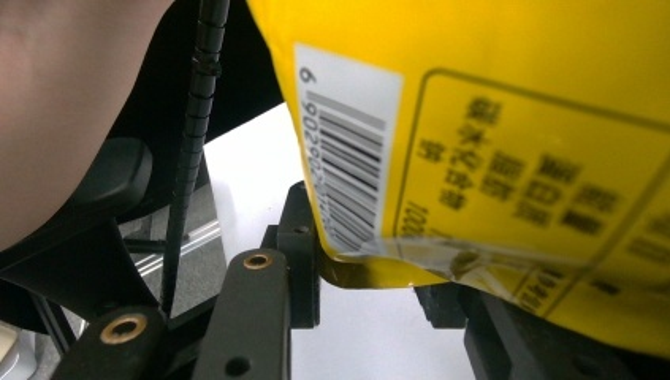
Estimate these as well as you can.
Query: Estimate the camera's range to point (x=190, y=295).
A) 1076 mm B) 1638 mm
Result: A
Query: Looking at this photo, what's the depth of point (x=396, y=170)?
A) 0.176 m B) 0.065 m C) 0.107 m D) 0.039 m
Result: B
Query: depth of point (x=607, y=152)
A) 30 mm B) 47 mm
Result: B
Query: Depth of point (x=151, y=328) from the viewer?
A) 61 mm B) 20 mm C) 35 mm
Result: A
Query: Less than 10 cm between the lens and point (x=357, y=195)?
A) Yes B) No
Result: A
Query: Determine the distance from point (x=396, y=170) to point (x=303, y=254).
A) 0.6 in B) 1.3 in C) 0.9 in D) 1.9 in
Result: B
